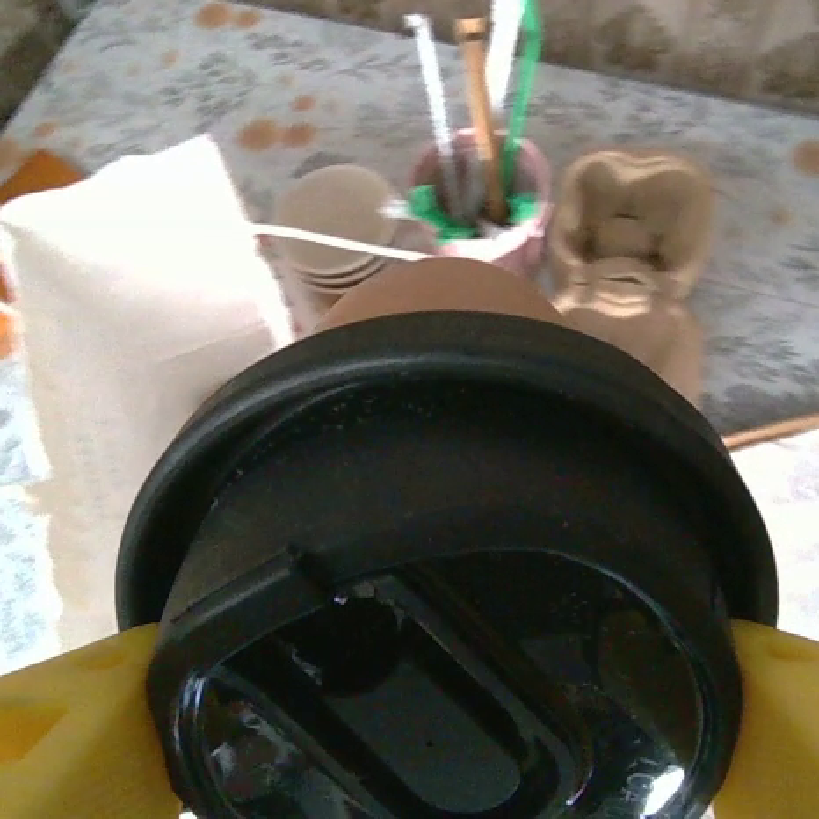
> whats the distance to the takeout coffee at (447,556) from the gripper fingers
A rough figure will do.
36 millimeters
